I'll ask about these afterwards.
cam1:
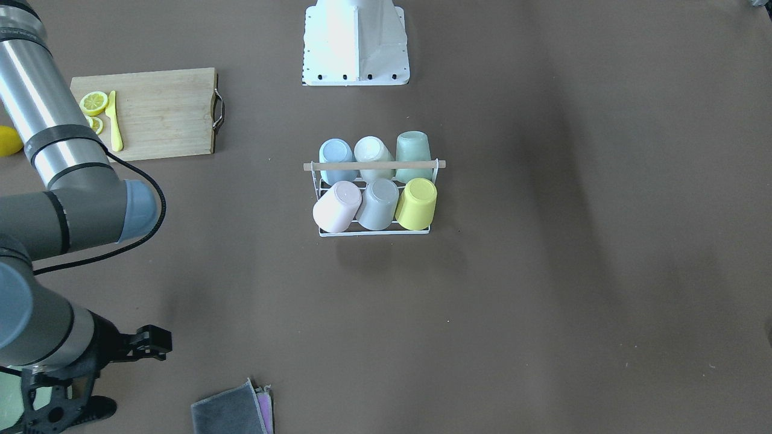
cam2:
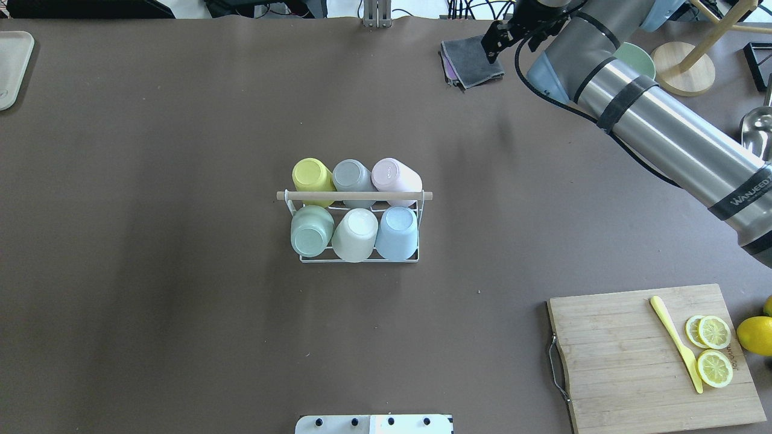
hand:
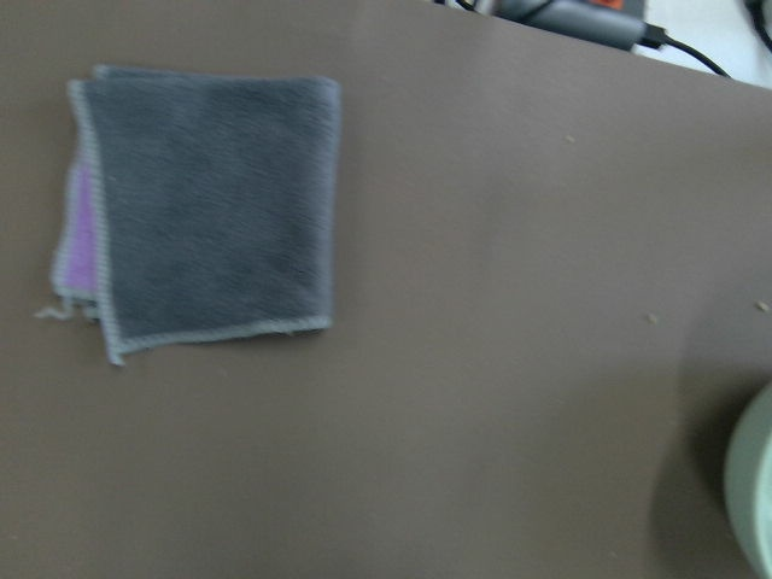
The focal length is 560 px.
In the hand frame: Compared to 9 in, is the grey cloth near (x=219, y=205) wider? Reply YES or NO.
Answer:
NO.
